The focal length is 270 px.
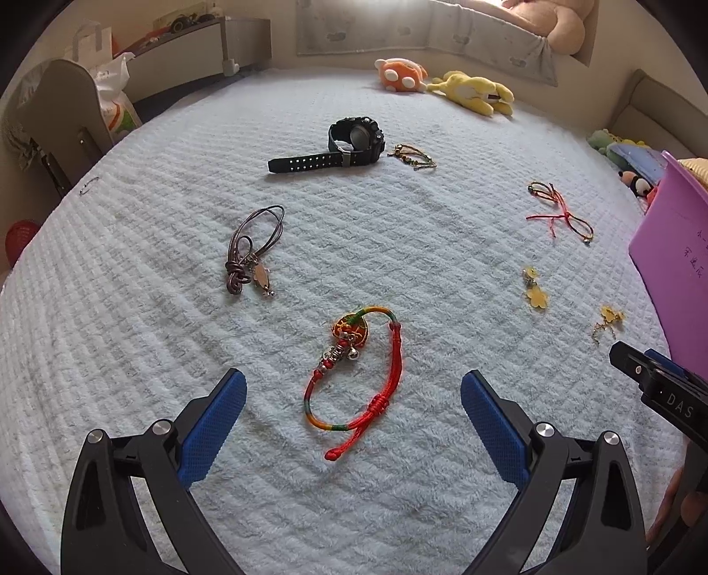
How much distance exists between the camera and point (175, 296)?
0.169 meters

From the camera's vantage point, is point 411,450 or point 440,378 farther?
point 440,378

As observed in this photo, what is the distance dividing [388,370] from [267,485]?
0.092 m

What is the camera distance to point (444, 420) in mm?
131

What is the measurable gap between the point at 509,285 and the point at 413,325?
0.094 metres

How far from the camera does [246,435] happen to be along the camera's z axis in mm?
120

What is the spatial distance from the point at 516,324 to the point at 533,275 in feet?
0.179

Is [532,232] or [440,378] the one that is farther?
[532,232]

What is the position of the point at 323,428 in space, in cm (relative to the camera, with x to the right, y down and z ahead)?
(-1.5, 6.5, 12.2)

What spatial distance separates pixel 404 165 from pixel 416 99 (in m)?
0.401

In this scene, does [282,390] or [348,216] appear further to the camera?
[348,216]

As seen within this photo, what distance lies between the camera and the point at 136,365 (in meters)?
0.134

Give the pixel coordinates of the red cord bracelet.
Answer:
(354, 376)

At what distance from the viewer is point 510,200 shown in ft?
0.886

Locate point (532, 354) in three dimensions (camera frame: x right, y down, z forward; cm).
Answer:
(12.4, 4.1, 15.6)

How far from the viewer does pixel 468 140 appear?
376 millimetres

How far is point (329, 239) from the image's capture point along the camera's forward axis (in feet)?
0.678

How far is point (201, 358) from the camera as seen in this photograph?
5.65 inches

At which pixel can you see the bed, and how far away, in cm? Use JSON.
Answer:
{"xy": [133, 354], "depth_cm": 13.8}
